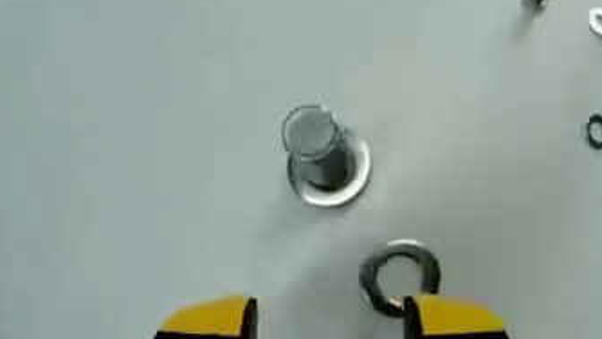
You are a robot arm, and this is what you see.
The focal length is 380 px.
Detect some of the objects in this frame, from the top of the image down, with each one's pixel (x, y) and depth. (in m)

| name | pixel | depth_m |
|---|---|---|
| silver metal cylinder | [319, 154] | 0.120 |
| metal ring washer | [361, 157] | 0.171 |
| metal ring washer | [429, 267] | 0.164 |

